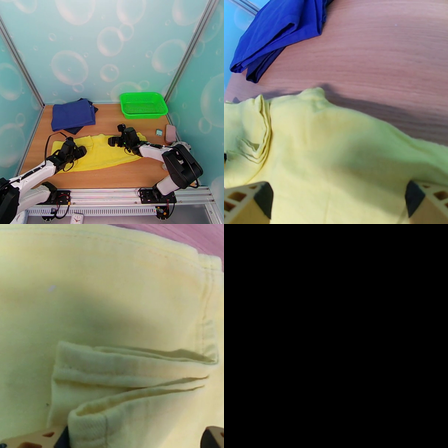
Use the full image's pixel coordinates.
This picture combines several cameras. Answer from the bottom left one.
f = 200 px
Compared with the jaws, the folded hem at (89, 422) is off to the left.
